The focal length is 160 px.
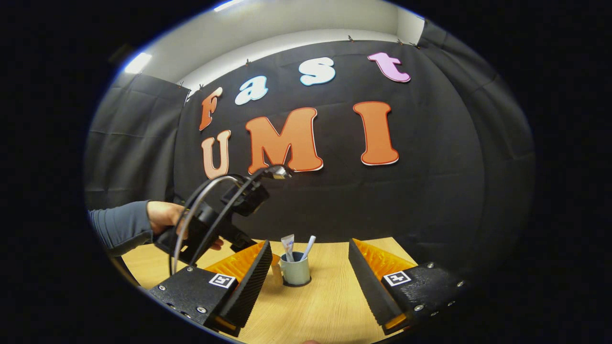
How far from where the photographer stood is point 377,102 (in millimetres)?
492

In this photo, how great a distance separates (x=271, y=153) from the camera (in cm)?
61.9

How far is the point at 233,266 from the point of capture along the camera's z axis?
3.50 inches

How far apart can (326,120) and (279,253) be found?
23.85 inches

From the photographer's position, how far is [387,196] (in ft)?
1.668

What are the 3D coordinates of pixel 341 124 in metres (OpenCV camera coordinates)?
(0.125, -0.223, 0.537)

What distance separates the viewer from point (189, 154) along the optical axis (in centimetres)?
79.4

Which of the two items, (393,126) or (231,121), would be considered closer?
(393,126)

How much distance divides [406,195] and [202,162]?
1076 mm

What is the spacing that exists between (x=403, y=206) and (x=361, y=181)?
7.95 inches

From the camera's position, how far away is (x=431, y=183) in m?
0.445

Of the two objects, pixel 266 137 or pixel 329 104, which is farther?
pixel 266 137

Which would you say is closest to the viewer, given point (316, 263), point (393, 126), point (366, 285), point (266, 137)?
point (366, 285)

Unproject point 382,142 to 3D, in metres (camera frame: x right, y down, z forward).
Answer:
(0.268, -0.140, 0.495)

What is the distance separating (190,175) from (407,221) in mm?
1227

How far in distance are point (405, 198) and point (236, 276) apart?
58.2 centimetres

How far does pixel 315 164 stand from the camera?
0.572 meters

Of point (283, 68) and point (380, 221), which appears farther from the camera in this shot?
point (283, 68)

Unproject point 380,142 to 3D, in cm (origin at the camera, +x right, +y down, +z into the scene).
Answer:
(26.1, -14.0, 49.8)

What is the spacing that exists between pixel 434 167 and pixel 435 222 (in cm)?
25.7

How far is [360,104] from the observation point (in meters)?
0.511

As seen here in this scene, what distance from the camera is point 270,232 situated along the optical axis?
655mm

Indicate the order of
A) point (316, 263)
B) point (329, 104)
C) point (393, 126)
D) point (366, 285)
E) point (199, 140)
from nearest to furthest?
point (366, 285)
point (316, 263)
point (393, 126)
point (329, 104)
point (199, 140)
